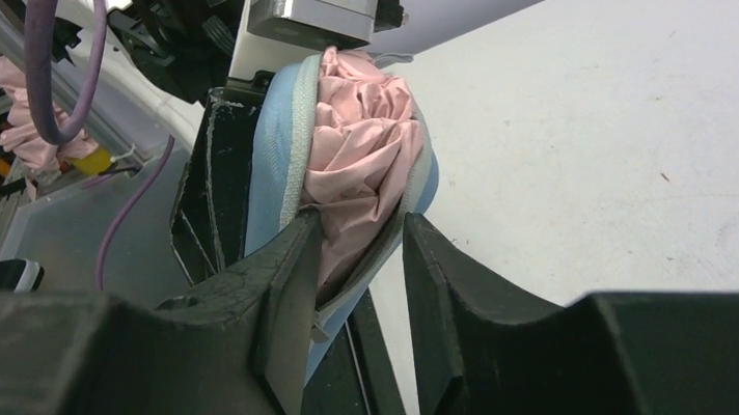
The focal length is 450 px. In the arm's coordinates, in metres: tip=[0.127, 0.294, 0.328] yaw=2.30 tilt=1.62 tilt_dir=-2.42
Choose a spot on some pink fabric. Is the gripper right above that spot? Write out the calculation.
Pink fabric: pixel (367, 139)
Spot straight below the gripper: (360, 220)
Error right in the image ≈ 0.010 m
Error up in the image ≈ 0.013 m
Image right, in the arm's axes = (cos(yaw), sin(yaw)) = (cos(2.30), sin(2.30)) = (-0.666, 0.746)
Image up, in the arm's axes = (-sin(yaw), cos(yaw)) = (-0.746, -0.666)
Move = error right × image right + error up × image up = 0.010 × (-0.666, 0.746) + 0.013 × (-0.746, -0.666) = (-0.016, -0.001) m
Target = tip + move = (0.127, 0.294) + (-0.016, -0.001) = (0.111, 0.293) m
Distance to move = √((-0.016)² + (-0.001)²) = 0.016 m
Lined up (within 0.02 m)? 0.016 < 0.02, so yes
